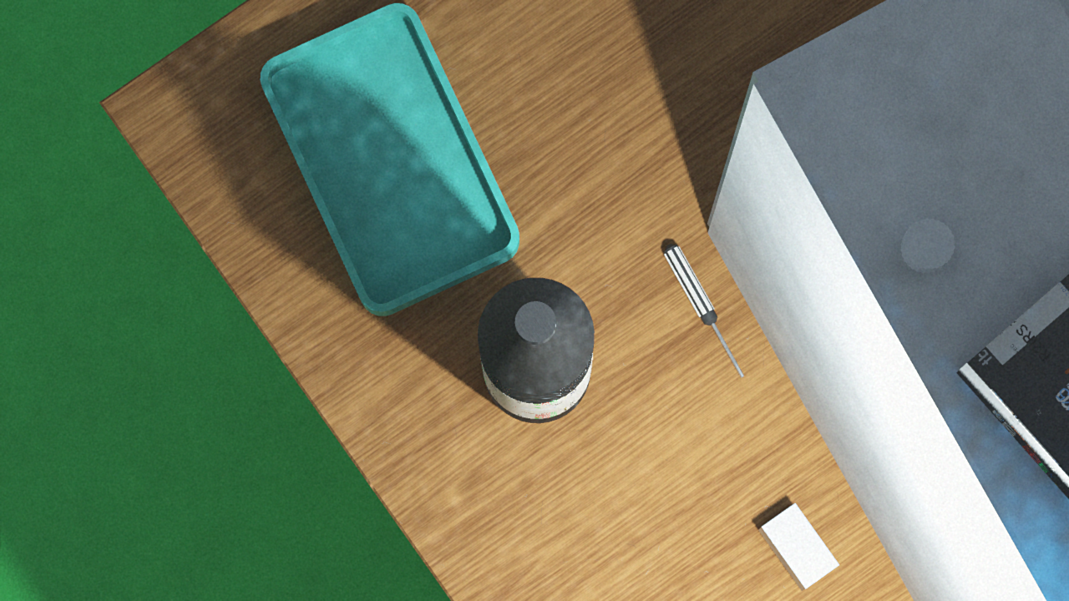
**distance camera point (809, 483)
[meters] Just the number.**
2.7

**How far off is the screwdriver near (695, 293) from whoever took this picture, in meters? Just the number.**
2.7

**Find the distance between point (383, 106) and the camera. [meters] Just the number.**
2.7

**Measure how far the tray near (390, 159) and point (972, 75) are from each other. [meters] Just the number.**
0.7

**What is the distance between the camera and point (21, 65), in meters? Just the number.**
3.6

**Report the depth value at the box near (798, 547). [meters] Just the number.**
2.6

